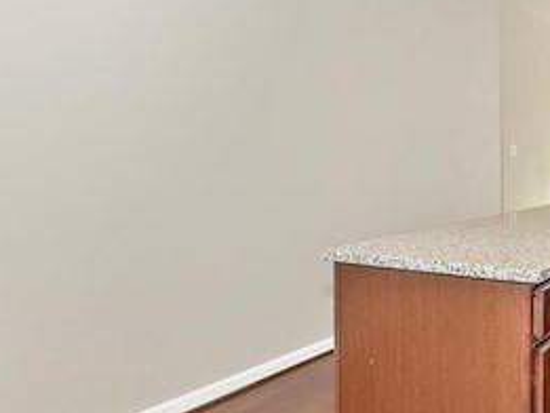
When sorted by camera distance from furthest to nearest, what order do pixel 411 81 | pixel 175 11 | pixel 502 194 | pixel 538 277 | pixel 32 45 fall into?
1. pixel 502 194
2. pixel 411 81
3. pixel 175 11
4. pixel 32 45
5. pixel 538 277

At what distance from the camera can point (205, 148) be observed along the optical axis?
318cm

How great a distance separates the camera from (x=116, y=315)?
2.91 metres

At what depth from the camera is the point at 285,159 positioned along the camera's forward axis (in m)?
3.56

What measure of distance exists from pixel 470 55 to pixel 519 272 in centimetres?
404

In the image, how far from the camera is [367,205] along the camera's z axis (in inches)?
162

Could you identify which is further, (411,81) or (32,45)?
(411,81)

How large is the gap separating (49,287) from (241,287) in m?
0.96

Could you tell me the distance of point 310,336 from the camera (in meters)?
3.81

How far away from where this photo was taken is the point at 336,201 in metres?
3.88

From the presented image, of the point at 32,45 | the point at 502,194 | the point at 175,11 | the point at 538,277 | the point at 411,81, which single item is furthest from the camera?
the point at 502,194

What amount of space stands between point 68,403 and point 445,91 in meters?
3.36

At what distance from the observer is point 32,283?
265cm

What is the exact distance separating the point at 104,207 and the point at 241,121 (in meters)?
0.83

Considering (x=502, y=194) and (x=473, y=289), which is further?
(x=502, y=194)

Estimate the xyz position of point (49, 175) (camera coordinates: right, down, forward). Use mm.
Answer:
(-798, -120, 2659)

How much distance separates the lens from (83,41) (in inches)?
107

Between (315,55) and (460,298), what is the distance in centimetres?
229

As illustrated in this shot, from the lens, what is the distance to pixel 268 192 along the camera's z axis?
11.4 ft

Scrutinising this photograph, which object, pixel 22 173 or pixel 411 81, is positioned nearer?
pixel 22 173

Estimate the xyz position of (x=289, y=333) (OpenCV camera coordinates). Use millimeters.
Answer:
(106, 689, 3671)

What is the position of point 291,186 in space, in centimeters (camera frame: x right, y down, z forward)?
(11, -11, 361)

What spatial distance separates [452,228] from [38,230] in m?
1.53
